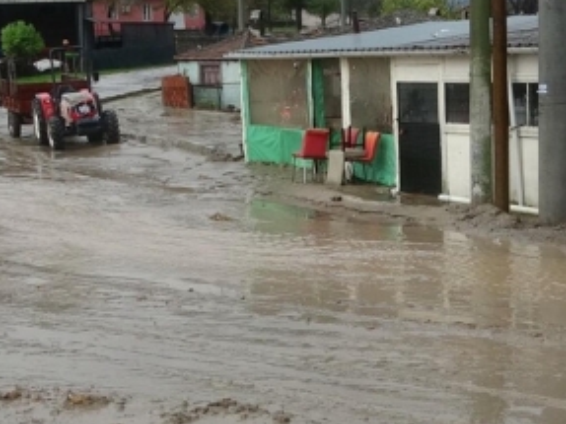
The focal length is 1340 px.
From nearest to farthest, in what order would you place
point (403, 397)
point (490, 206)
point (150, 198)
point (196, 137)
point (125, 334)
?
1. point (403, 397)
2. point (125, 334)
3. point (490, 206)
4. point (150, 198)
5. point (196, 137)

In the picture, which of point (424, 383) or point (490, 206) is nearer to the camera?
point (424, 383)

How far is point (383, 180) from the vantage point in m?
21.7

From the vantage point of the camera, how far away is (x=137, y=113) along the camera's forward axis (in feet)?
136

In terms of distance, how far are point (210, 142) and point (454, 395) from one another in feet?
78.3

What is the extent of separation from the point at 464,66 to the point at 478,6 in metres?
1.74

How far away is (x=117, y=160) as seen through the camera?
28.6m

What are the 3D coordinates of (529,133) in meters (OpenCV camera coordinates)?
(3.19, -1.02, 17.24)

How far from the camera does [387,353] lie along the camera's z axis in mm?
9155

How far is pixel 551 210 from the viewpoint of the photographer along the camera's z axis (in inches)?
612

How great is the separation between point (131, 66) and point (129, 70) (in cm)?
238

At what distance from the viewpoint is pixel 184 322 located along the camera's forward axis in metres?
10.5

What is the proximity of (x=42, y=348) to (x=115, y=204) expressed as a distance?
35.7ft

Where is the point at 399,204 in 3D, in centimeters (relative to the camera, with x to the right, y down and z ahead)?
(168, -11, 1925)

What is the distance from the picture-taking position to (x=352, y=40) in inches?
942

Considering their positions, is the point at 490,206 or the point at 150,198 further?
the point at 150,198

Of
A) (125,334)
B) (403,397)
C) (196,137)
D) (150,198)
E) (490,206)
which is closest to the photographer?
(403,397)

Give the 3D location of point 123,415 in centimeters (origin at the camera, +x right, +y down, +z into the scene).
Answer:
(-91, 117, 777)

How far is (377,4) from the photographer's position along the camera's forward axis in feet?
259

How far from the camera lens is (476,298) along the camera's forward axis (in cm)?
1137

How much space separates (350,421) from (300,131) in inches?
699

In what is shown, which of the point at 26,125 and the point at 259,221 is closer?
the point at 259,221

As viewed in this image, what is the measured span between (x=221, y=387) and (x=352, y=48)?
45.5ft
